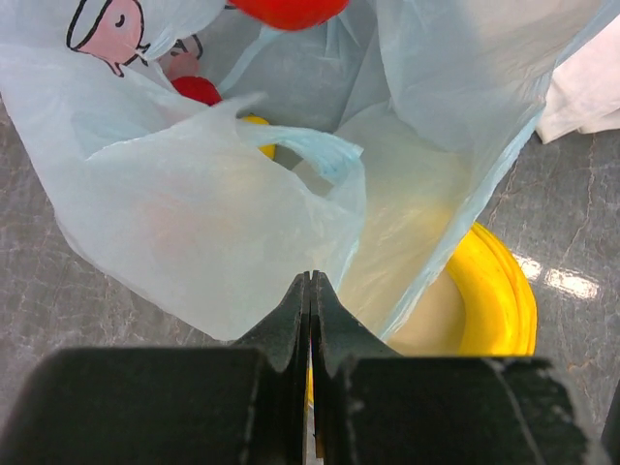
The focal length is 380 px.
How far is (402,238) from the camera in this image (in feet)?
0.90

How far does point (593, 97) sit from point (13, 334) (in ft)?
1.92

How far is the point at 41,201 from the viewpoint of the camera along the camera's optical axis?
38.4cm

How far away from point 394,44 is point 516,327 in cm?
21.6

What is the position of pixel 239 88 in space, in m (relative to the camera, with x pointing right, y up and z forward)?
(-0.075, 0.144, 0.376)

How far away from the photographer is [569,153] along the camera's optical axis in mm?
342

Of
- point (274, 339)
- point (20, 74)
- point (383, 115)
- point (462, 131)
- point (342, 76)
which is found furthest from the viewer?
point (342, 76)

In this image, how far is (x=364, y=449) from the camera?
1.14 inches

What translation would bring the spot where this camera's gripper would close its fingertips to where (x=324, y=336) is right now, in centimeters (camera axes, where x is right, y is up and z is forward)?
(0.4, -0.4, -6.5)

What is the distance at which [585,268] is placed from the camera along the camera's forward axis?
33.1cm

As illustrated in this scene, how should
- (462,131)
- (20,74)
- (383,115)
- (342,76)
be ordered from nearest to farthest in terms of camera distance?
(20,74) < (462,131) < (383,115) < (342,76)

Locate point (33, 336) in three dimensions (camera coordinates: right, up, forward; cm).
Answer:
(-27.8, -10.1, 36.9)

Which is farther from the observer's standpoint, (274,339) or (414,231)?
(414,231)

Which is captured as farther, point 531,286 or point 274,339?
point 531,286

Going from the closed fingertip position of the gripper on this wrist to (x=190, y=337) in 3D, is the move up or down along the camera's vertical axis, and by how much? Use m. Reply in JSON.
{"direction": "down", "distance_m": 0.079}

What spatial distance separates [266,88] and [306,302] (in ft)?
1.02

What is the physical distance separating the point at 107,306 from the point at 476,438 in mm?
404

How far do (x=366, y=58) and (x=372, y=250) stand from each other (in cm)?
19.2

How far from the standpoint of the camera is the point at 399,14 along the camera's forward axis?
0.827ft

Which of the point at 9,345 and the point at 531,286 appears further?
the point at 9,345

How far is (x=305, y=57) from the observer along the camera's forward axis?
1.218ft

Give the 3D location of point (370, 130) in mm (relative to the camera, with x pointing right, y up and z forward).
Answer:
(48, 91, 333)

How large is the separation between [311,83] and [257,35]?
0.08 meters

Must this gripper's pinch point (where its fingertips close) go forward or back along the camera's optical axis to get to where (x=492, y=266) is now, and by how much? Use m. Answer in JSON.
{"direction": "forward", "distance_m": 0.113}

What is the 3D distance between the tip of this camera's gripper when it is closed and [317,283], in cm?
2.1

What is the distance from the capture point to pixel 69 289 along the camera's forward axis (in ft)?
1.22

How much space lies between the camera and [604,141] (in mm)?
341
